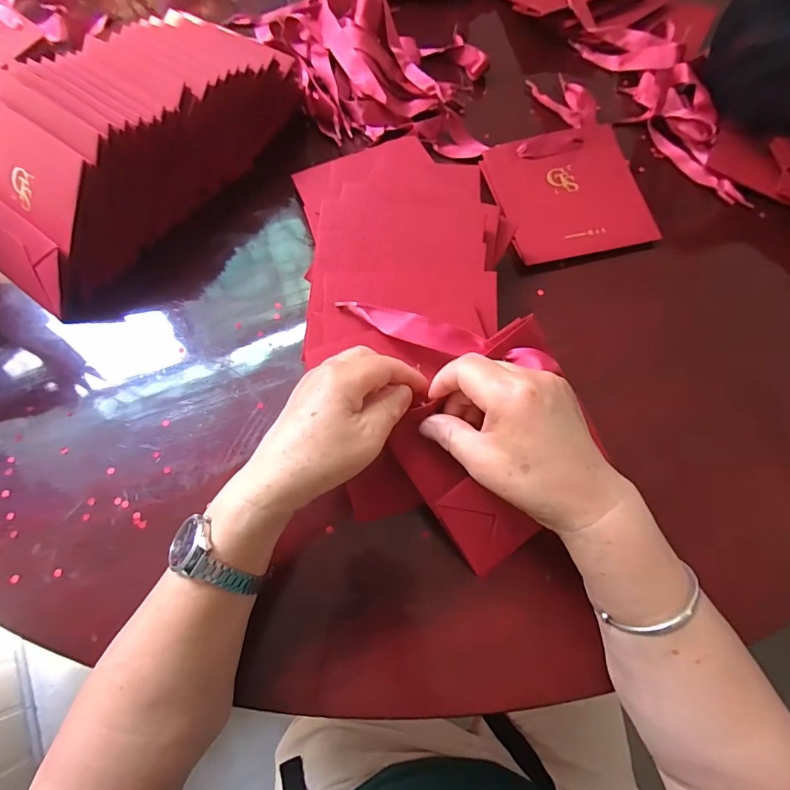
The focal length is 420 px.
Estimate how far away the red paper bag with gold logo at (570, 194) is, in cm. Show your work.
Edge pixels: (483, 156), (660, 237)
Real size ~ 19.2 cm
Size in the image = sqrt((660 - 483)**2 + (237 - 156)**2) = 195 px
Depth = focal length * real size / size in the image = 420 * 19.2 / 195 = 41.4 cm
